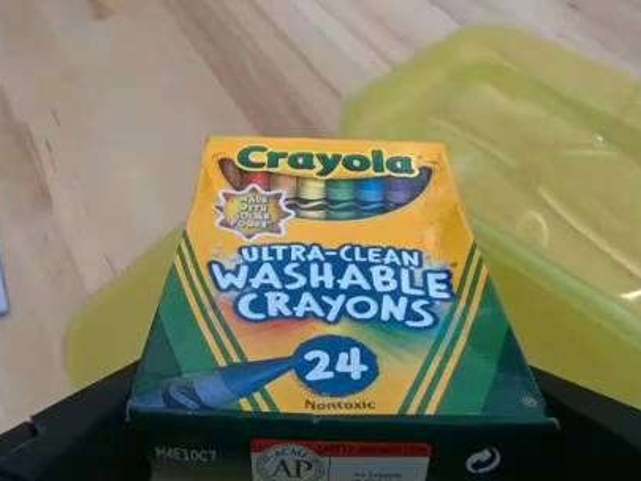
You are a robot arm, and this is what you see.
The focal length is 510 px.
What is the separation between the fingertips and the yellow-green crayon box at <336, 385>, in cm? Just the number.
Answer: 3.0
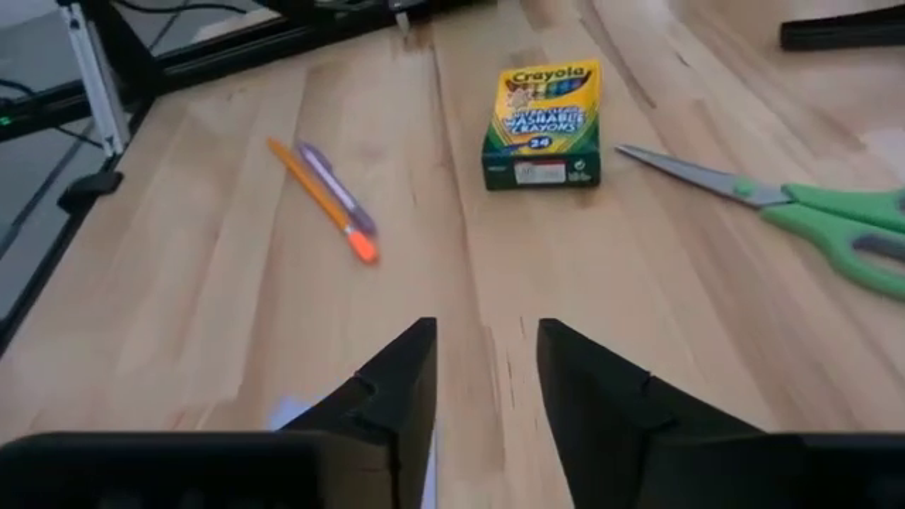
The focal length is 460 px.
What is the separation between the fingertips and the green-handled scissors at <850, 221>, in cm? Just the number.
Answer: 21.4
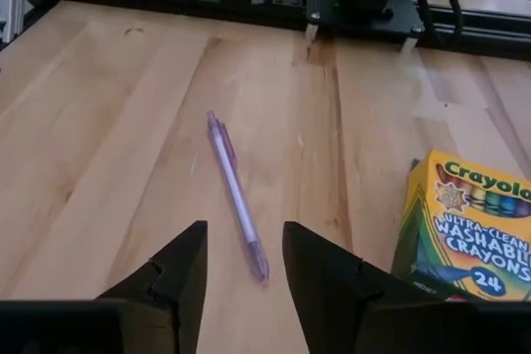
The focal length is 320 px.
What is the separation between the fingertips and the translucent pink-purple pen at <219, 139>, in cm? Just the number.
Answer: 14.7
